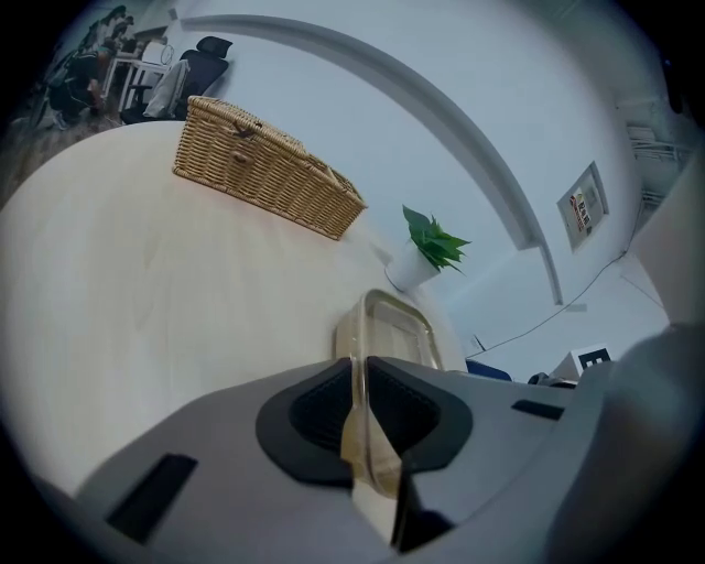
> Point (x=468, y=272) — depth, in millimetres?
1056 millimetres.
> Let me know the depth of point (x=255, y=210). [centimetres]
20.6 centimetres.
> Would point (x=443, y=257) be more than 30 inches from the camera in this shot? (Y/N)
N.
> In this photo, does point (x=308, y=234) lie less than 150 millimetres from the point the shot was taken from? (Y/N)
N.
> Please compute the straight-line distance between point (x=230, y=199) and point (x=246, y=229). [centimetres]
6.1 centimetres.
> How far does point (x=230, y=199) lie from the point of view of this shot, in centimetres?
18.4 centimetres.
